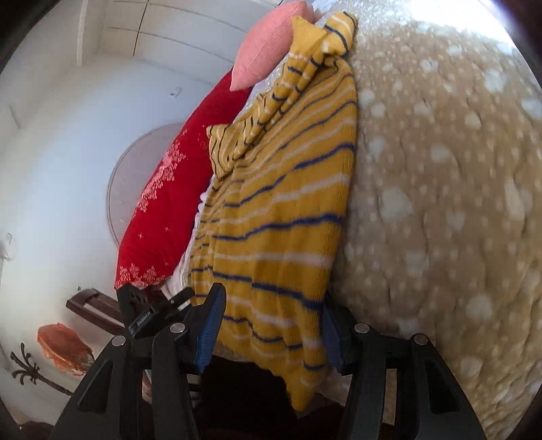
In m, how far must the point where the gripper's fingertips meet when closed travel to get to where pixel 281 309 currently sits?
0.016

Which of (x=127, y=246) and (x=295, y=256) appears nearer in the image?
(x=295, y=256)

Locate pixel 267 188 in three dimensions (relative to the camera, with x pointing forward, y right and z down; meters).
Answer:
(0.181, 0.000, -0.040)

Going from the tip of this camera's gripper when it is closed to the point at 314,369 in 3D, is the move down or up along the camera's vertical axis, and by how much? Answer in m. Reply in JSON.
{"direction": "down", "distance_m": 0.038}

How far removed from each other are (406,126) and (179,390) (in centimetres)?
15.2

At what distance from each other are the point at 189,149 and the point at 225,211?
55.4cm

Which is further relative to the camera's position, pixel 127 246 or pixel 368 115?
pixel 127 246

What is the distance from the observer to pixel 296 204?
0.135 m

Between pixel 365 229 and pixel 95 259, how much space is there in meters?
1.671

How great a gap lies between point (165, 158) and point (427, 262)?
81.0 cm

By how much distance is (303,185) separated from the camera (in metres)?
0.135

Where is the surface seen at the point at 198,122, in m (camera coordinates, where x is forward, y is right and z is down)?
(0.706, -0.272, -0.439)

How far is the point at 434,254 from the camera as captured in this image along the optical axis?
6.5 centimetres

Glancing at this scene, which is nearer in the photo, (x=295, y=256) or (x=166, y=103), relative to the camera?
(x=295, y=256)

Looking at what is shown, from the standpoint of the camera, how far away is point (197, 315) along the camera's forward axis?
89mm

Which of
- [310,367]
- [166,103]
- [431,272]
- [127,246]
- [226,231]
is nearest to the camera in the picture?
[431,272]

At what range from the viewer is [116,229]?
4.036ft

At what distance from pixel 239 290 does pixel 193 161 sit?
24.54 inches

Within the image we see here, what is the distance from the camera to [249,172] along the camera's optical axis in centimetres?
25.1

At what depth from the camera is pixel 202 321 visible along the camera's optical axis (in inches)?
3.35

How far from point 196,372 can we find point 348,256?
0.301 feet

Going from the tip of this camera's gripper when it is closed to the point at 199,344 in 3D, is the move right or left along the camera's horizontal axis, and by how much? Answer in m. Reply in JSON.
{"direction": "left", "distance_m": 0.028}

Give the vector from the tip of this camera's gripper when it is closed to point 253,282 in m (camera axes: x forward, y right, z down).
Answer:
(0.019, -0.011, -0.001)

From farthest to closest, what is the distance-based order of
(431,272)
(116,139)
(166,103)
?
(166,103), (116,139), (431,272)

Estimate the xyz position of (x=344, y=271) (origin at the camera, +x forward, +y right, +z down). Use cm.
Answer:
(10.6, 4.2, 2.1)

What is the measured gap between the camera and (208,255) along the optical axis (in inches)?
10.90

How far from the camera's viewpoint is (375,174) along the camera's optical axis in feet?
0.326
